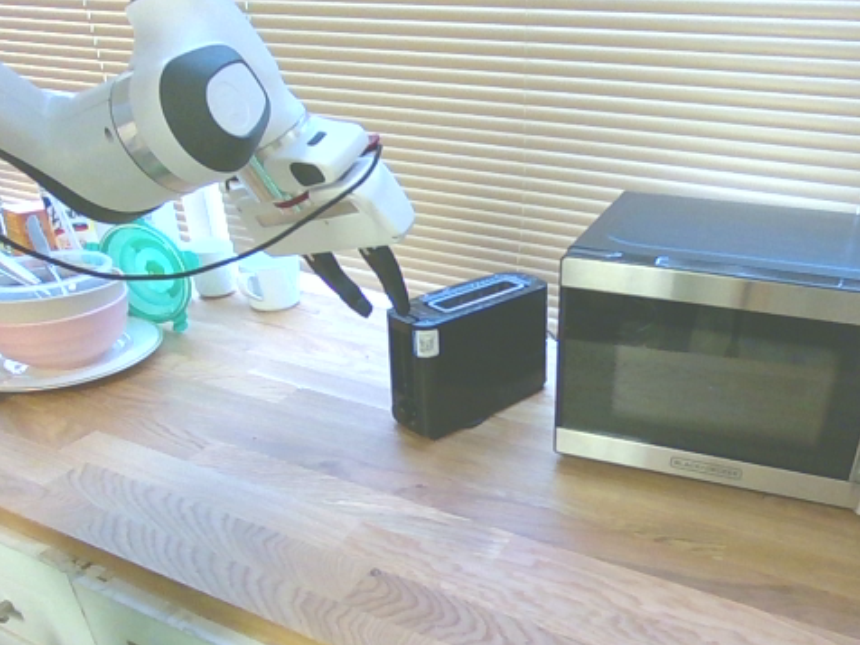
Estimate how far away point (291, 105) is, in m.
0.619
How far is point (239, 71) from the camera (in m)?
0.539
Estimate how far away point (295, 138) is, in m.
0.622
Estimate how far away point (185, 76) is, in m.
0.502
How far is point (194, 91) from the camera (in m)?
0.504
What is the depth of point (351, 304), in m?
0.789
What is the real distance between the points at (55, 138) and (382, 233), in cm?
25.8
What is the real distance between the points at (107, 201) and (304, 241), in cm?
19.2
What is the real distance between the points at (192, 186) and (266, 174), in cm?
8.4
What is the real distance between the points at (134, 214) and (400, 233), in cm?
21.9
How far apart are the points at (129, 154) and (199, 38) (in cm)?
10.2
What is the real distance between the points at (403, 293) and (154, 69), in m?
0.304
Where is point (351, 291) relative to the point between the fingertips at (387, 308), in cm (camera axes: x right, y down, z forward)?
-3.9, -1.7, -0.4
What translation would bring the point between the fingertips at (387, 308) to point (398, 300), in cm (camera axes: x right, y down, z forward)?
1.9, -0.2, -3.9
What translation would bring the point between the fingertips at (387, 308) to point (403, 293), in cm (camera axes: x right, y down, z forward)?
2.5, -0.9, -4.0
